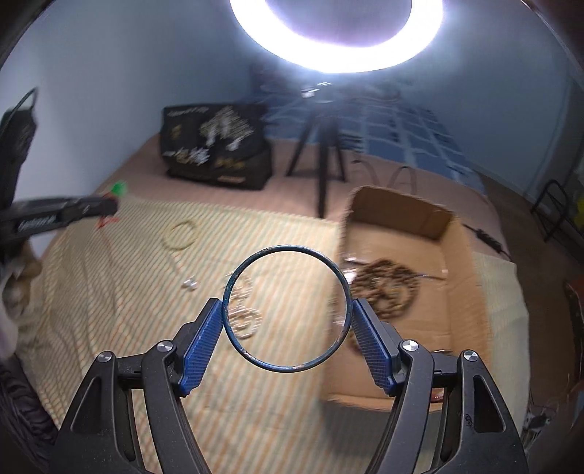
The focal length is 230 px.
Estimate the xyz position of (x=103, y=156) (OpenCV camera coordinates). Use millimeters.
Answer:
(-484, -227, 412)

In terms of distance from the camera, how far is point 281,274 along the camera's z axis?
0.272 metres

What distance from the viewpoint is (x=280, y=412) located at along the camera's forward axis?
0.558ft

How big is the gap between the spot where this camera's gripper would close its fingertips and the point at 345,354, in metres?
0.120

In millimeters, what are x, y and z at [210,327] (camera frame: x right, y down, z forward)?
(-36, 40, 96)

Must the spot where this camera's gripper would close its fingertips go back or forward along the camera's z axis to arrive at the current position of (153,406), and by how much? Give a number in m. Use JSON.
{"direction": "back", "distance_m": 0.086}

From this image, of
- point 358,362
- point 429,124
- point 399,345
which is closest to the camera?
point 399,345

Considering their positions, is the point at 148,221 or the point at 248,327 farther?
the point at 148,221

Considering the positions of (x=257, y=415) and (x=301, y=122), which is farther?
(x=301, y=122)

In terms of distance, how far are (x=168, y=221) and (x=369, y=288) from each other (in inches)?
12.43

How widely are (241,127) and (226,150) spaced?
0.046 meters

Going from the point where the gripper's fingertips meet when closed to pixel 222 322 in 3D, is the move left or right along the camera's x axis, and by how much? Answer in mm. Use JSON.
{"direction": "left", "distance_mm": 36}

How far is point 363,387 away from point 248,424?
0.118 metres

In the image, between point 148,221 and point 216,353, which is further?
point 148,221

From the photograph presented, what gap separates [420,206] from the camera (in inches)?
10.85

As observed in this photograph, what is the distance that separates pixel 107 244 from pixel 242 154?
28.3 centimetres

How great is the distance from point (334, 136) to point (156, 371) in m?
0.363

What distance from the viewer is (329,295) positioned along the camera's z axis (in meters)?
0.252

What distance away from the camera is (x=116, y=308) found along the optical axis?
0.230 meters

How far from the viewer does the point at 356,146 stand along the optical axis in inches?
21.15

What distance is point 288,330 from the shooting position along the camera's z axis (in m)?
0.226

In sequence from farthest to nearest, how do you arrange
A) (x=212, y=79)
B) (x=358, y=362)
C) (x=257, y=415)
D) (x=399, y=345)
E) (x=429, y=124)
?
(x=429, y=124) → (x=212, y=79) → (x=358, y=362) → (x=257, y=415) → (x=399, y=345)

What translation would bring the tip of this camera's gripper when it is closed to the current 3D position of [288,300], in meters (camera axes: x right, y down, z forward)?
(0.000, 0.030, 0.120)

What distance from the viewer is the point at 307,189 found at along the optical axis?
39.0 centimetres

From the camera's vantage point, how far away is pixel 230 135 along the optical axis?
33.9 cm

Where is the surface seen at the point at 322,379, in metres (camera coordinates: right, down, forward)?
(0.034, 0.136, 0.191)

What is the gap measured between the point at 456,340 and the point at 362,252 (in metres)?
0.171
